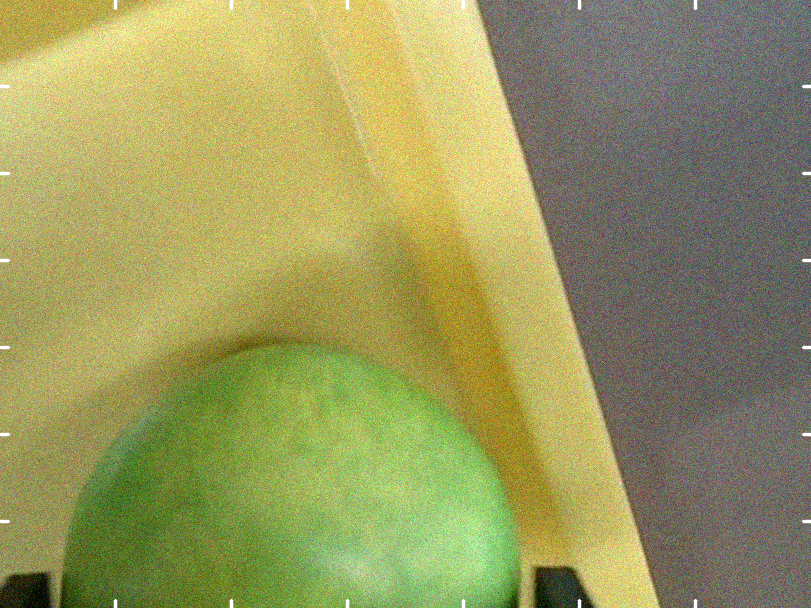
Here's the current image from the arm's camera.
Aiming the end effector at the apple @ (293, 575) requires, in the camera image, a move up.
